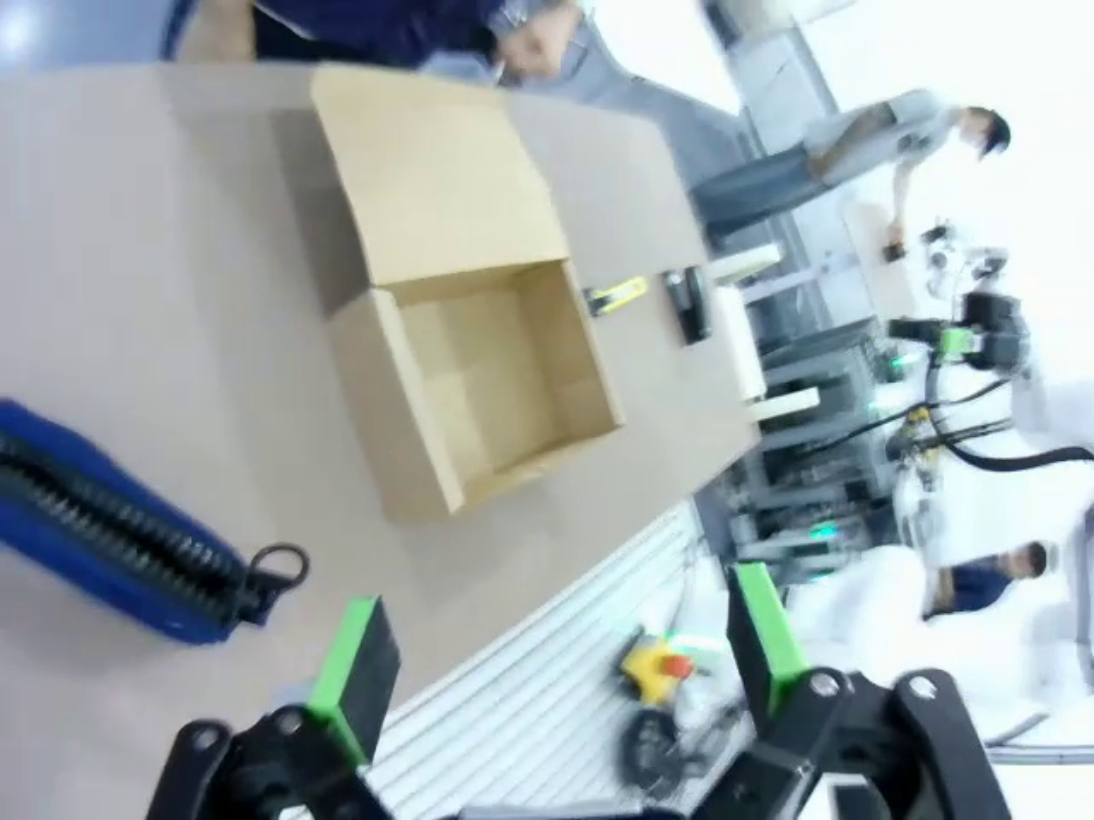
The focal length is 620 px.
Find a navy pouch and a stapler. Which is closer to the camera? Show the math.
Navy pouch: at (77, 516), depth: about 25.4 cm
Stapler: at (686, 282), depth: about 92.2 cm
Depths: 25.4 < 92.2
Answer: navy pouch
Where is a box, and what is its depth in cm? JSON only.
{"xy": [469, 359], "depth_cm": 60.6}
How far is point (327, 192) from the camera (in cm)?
51.1
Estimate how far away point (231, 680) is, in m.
0.380
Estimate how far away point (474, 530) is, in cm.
57.4
